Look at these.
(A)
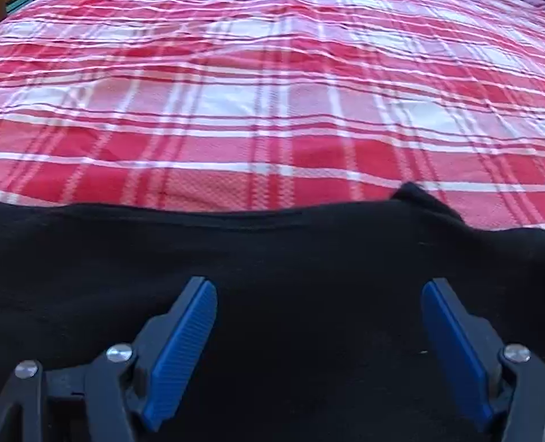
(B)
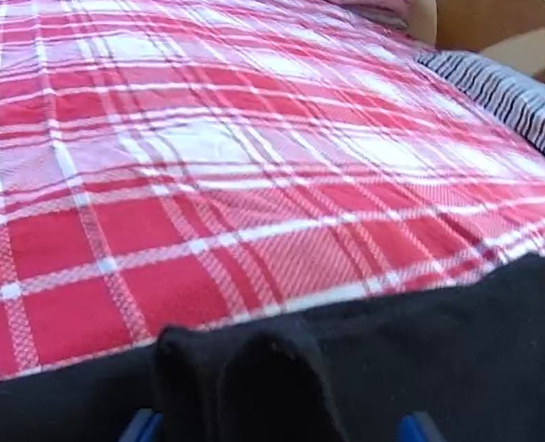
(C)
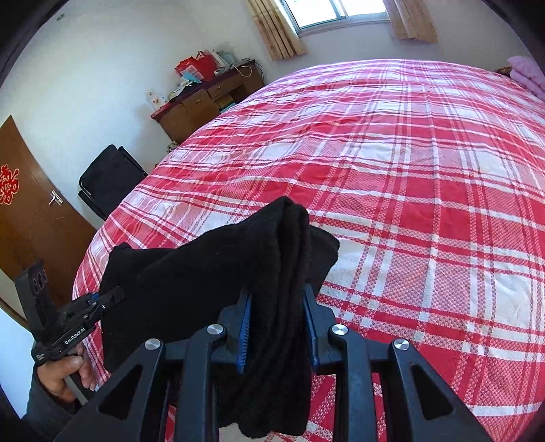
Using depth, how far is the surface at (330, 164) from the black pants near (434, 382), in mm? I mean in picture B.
Best guess: 170 mm.
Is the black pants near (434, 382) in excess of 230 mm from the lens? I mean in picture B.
no
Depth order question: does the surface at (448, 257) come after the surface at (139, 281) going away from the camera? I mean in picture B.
yes
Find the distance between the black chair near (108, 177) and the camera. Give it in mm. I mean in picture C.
The depth is 1398 mm.
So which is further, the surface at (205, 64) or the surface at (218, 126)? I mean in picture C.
Probably the surface at (205, 64).
